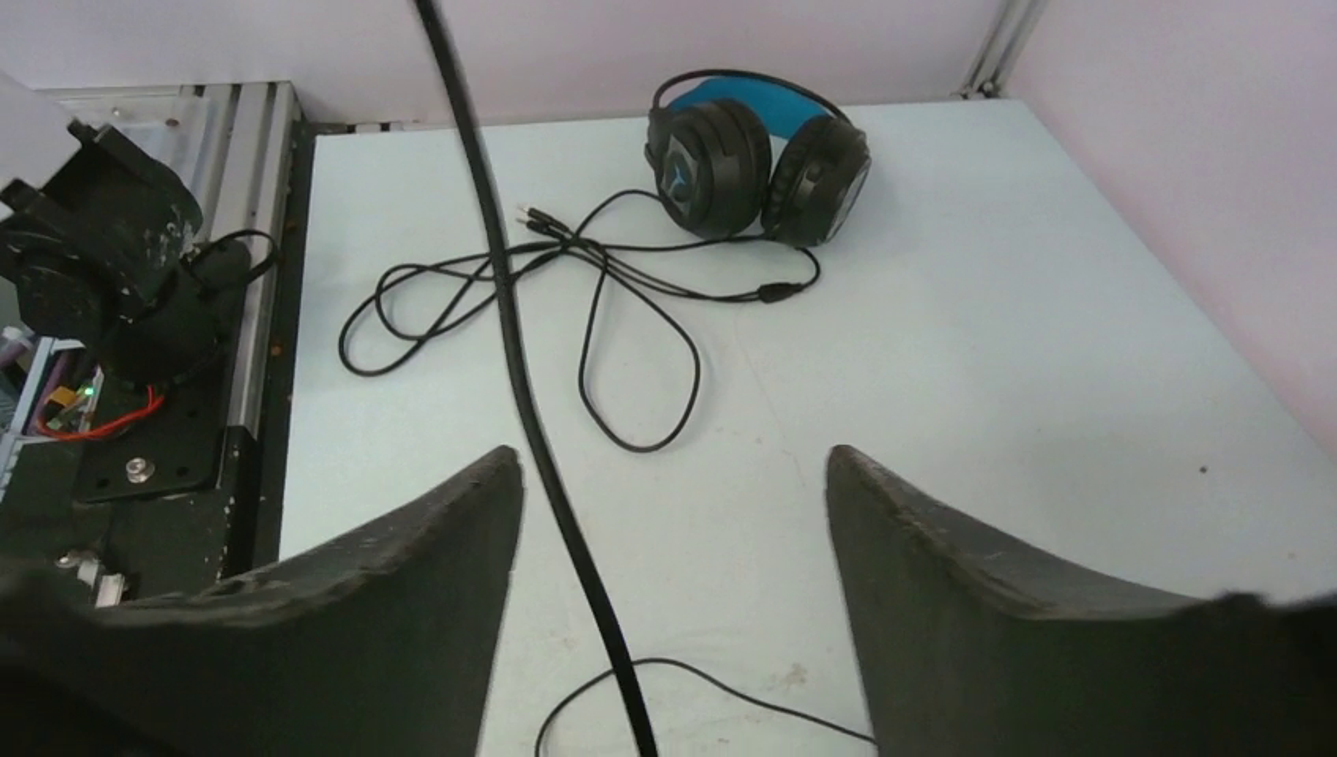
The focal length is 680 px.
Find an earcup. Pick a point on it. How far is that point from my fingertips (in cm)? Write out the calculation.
Where the fingertips would meet: pixel (670, 461), depth ≈ 14.9 cm
Earcup: pixel (809, 133), depth ≈ 48.9 cm
Ahead = object depth - fingertip depth = 48.9 - 14.9 = 34.0 cm
Right of the fingertips ≈ 9.8 cm
Down from the fingertips ≈ -19.5 cm
Total distance = sqrt(ahead^2 + right^2 + down^2) = sqrt(34.0^2 + 9.8^2 + (-19.5)^2) = 40.4 cm
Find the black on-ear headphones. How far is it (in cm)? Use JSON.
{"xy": [708, 145], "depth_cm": 47.3}
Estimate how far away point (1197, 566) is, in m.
0.426
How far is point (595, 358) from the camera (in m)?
0.473
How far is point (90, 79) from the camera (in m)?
0.580
